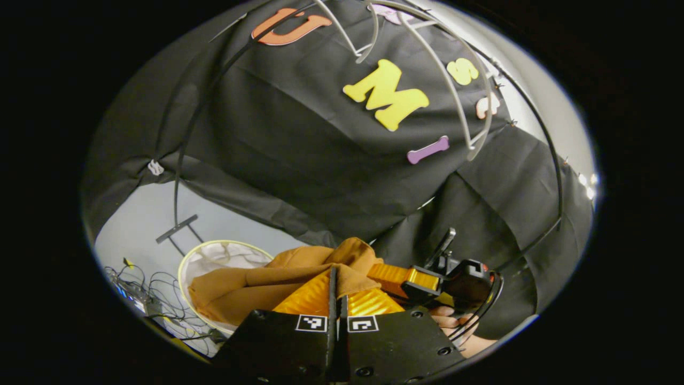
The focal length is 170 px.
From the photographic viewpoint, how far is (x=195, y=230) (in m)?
0.566

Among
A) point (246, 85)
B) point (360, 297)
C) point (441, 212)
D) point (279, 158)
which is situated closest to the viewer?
point (360, 297)

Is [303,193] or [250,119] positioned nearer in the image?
[250,119]

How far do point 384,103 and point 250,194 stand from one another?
2.750 ft

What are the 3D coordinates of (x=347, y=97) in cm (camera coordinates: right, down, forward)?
(2.6, -42.6, 55.6)

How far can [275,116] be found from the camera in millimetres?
577

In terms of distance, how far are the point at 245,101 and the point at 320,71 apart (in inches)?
12.60

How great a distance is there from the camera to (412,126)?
2.168ft

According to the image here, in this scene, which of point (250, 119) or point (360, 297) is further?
point (250, 119)

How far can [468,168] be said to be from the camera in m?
0.766

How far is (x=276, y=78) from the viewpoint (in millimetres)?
461

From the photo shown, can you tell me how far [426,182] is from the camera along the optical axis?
0.859 meters

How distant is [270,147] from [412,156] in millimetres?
673

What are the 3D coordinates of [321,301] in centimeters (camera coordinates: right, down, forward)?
(-1.3, 8.0, 9.3)

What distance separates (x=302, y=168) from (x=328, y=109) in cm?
33.5

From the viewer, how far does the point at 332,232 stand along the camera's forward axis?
1.167 metres

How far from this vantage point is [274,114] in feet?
1.864
